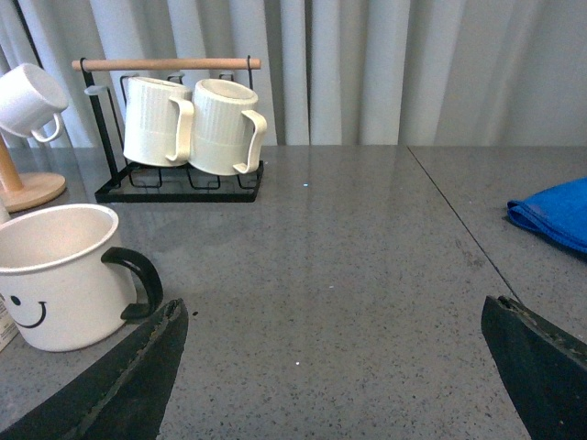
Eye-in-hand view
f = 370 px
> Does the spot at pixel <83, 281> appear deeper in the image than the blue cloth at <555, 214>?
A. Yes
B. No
B
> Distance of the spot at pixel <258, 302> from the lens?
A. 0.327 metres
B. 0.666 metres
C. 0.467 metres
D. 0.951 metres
A
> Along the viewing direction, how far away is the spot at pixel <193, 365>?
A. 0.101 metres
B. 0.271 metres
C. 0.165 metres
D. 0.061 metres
B
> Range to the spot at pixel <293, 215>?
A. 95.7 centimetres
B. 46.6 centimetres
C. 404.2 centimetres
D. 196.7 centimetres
B
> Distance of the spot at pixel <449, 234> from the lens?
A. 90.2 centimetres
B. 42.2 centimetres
B
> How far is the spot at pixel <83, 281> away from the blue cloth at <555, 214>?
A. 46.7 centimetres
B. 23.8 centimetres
A
